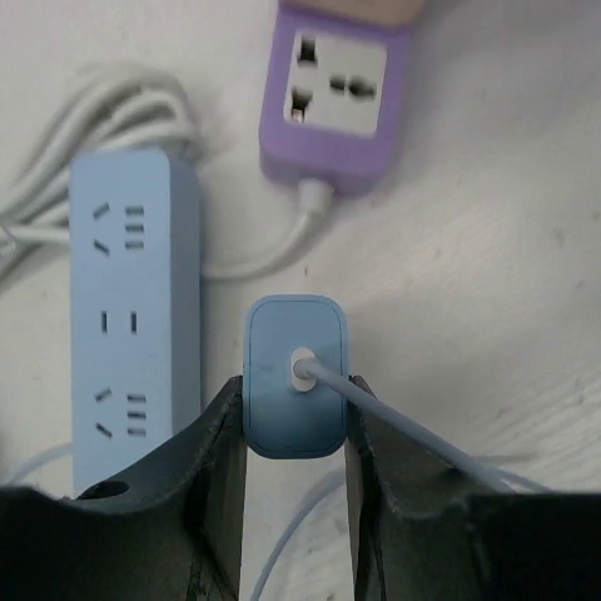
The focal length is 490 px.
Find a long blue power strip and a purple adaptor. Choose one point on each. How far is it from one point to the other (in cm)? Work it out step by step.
Long blue power strip: pixel (137, 199), depth: about 18.0 cm
Purple adaptor: pixel (331, 115), depth: about 18.2 cm
Difference in the image plane: about 7.9 cm
Depth difference = 18.2 - 18.0 = 0.2 cm
Straight-line distance = sqrt(difference in the image plane^2 + depth difference^2) = sqrt(7.9^2 + 0.2^2) = 7.9 cm
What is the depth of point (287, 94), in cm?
18.2
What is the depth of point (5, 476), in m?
0.231
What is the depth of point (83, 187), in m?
0.184
